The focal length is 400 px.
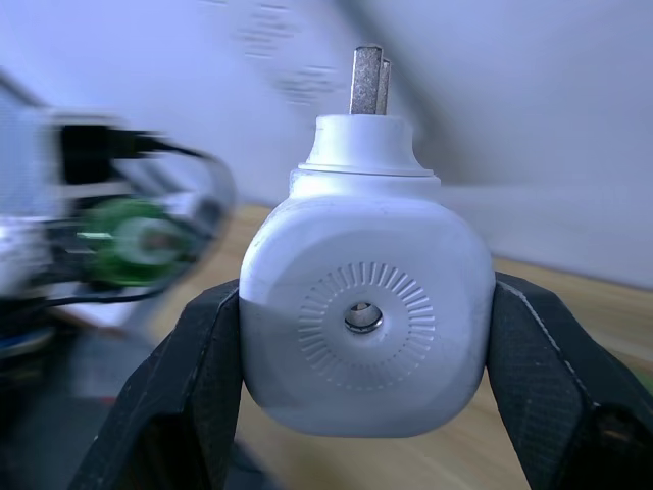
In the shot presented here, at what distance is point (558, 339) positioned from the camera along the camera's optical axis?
0.07 metres

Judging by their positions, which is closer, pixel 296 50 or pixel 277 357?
pixel 277 357

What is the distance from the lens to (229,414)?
77 millimetres

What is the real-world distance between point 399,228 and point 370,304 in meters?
0.02

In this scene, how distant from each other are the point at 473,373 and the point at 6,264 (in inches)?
13.59

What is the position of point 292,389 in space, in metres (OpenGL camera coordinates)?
(-0.008, -0.033, -0.089)

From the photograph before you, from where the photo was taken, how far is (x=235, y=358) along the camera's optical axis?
0.09 metres

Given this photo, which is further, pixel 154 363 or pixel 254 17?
pixel 254 17

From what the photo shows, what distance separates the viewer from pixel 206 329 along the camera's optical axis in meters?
0.07

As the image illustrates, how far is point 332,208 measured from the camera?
0.08m

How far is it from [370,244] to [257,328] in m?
0.03

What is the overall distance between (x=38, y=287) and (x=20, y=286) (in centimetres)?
1.1

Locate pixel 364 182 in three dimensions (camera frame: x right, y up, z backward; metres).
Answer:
(0.008, 0.013, -0.087)

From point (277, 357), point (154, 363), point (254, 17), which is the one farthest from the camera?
point (254, 17)

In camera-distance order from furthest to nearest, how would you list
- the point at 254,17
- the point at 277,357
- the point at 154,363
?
1. the point at 254,17
2. the point at 277,357
3. the point at 154,363

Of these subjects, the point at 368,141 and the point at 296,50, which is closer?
the point at 368,141

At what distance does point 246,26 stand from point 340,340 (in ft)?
0.84

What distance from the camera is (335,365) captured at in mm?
89

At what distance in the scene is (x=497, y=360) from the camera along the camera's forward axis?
0.288 ft

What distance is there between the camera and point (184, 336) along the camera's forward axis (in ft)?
0.23

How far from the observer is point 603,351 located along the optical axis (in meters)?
0.06

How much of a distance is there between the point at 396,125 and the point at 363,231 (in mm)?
26

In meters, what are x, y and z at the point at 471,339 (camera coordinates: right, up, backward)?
(0.032, -0.021, -0.087)
